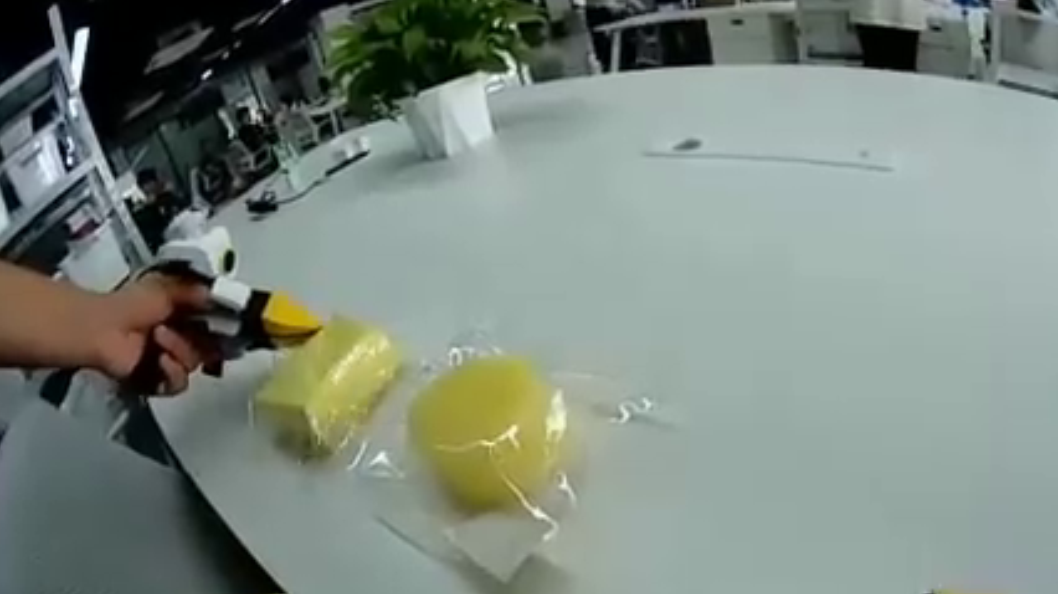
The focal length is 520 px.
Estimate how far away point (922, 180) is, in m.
0.424
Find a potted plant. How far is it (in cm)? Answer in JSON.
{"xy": [415, 60], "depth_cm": 65.4}
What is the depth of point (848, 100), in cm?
66.1
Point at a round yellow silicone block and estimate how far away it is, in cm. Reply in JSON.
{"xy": [488, 423], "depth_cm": 24.0}
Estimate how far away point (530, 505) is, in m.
0.239
